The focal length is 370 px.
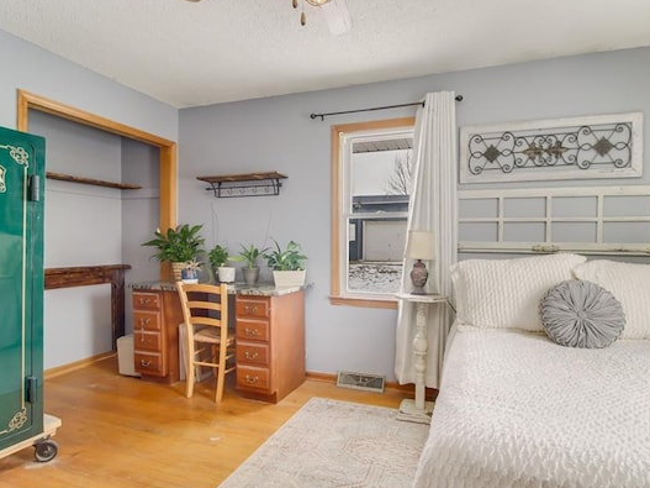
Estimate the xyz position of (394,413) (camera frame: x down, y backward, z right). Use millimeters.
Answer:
(1212, -2609, 500)

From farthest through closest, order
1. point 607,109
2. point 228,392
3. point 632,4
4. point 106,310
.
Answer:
point 106,310 > point 228,392 > point 607,109 > point 632,4

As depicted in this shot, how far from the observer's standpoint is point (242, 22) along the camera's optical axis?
2.31 metres

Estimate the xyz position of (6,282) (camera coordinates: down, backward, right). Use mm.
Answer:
(197, -1994, -1621)

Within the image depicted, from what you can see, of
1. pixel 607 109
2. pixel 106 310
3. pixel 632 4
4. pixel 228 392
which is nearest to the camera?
pixel 632 4

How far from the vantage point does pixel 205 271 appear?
3.80 meters

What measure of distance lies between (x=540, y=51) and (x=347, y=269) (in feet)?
7.25

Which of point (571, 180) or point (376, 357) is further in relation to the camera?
point (376, 357)

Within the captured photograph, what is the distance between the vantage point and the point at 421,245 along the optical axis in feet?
8.48

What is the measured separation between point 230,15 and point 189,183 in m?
1.97

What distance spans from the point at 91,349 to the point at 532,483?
166 inches

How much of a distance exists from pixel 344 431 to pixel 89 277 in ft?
9.97

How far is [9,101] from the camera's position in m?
2.56

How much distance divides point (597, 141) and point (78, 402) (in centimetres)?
425

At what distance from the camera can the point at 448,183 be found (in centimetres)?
279

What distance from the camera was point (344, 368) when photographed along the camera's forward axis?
3.22m

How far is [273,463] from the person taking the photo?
6.66 ft

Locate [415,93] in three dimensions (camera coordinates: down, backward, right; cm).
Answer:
(-123, -297, 74)

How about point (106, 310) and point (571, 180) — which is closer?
point (571, 180)

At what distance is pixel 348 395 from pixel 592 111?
277cm

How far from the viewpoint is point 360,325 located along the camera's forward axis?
10.5 ft

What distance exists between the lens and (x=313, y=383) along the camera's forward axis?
323cm

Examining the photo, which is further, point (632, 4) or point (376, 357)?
point (376, 357)
